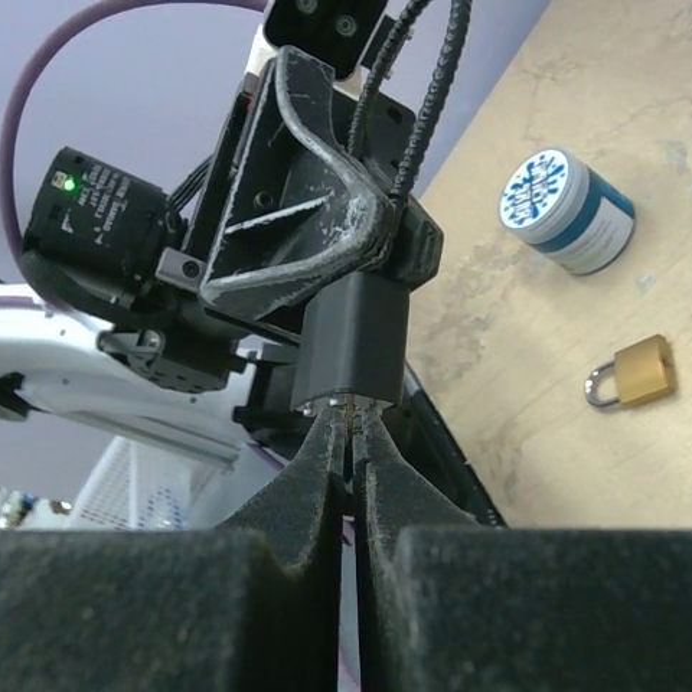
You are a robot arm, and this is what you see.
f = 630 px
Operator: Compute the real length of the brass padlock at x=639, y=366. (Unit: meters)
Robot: 0.059
